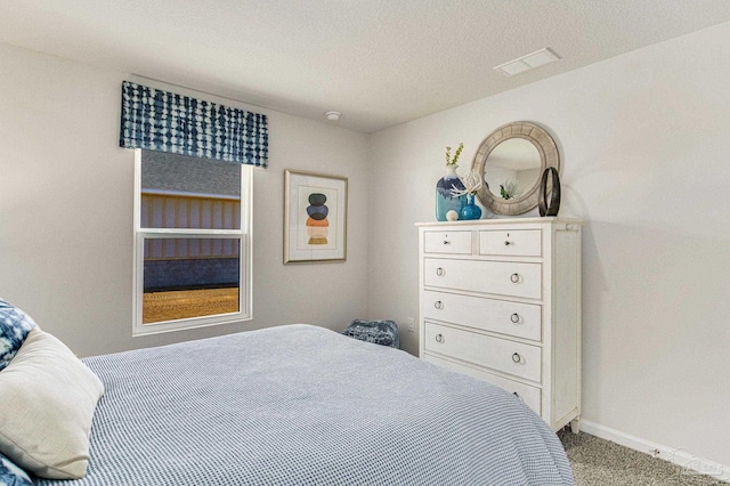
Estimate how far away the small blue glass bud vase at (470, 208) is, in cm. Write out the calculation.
Edges: (470, 194), (470, 220)
True span ≈ 19.7 cm
Span in the image = 220 - 194 = 26 px
Focal length ≈ 400 px
Depth = focal length · true span / span in the image = 400 · 19.7 / 26 = 303.1 cm
